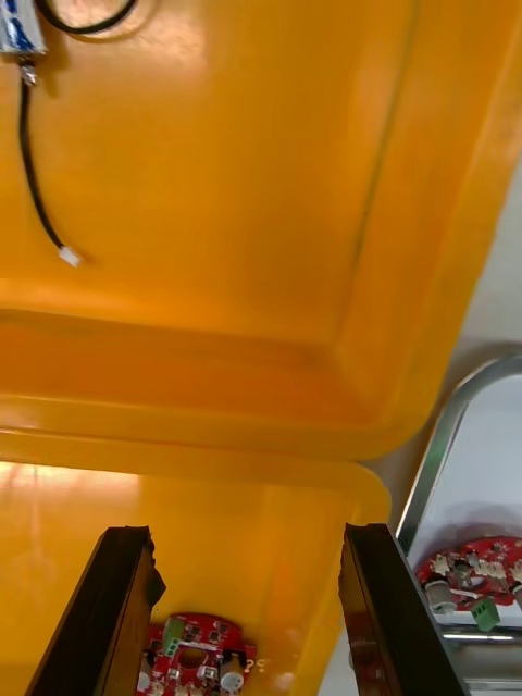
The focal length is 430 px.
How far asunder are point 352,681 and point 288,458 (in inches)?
11.04

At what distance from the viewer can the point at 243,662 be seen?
295 millimetres

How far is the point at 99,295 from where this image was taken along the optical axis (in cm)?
20.1

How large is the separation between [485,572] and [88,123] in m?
0.337

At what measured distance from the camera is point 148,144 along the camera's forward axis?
0.179 m

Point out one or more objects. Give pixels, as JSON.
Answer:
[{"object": "black cable", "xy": [26, 164]}]

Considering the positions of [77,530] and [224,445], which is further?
[77,530]

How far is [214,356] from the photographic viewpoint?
7.77 inches

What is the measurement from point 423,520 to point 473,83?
0.803ft

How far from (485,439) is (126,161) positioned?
244 millimetres

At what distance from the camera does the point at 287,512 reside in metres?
0.256

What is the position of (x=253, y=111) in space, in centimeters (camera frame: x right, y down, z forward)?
(0.1, -9.4, 17.7)

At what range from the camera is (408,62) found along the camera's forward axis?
0.174 metres

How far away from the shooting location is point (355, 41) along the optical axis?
170 millimetres

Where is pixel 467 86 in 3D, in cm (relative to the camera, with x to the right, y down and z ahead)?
(6.9, -8.0, 13.4)

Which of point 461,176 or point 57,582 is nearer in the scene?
point 461,176

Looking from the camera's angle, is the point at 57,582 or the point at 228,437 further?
the point at 57,582

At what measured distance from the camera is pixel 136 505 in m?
0.248
